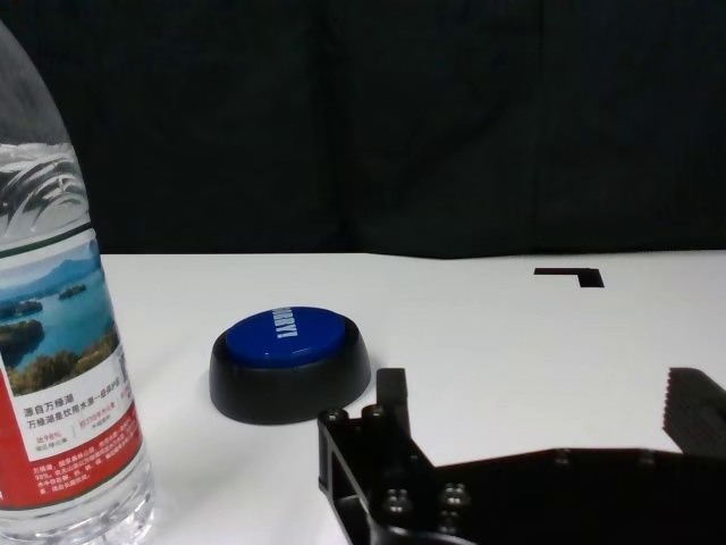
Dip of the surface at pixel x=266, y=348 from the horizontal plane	10 degrees
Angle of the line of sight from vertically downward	71 degrees
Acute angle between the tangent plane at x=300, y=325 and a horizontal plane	18 degrees
